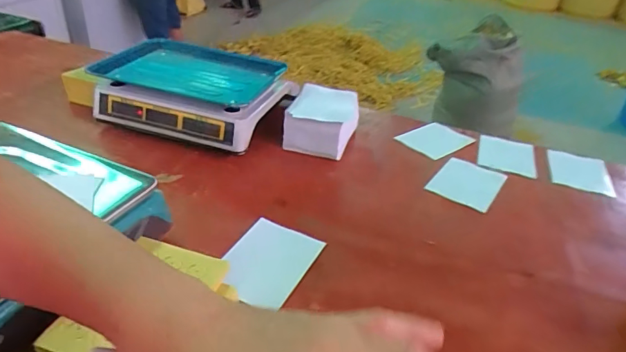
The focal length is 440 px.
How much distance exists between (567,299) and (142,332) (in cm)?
56.0

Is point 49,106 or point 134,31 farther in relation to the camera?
point 134,31

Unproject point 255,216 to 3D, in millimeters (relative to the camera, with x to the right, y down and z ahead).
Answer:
(-88, 62, 677)

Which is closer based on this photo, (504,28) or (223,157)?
(223,157)

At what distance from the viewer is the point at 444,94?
244.8 cm

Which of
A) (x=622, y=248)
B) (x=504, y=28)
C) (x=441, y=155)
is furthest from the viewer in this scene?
(x=504, y=28)

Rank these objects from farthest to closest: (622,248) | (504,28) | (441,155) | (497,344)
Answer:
(504,28) → (441,155) → (622,248) → (497,344)

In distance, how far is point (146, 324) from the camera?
217 mm

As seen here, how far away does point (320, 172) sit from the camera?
79.8 cm

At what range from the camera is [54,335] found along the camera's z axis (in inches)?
15.90

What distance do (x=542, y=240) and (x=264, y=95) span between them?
53.3cm

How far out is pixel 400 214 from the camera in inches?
27.68

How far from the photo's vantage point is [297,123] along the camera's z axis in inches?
31.76

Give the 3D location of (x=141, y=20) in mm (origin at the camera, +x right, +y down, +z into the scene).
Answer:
(-921, -839, 2358)

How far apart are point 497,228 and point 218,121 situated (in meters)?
0.497

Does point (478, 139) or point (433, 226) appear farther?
point (478, 139)

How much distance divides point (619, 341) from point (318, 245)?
38.8 cm

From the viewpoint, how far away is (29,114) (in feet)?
2.956

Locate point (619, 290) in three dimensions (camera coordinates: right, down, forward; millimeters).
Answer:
(425, 159, 607)

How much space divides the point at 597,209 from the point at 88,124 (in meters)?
0.962

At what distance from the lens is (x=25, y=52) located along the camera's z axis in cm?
110.0

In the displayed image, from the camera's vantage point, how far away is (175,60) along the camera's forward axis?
899 mm
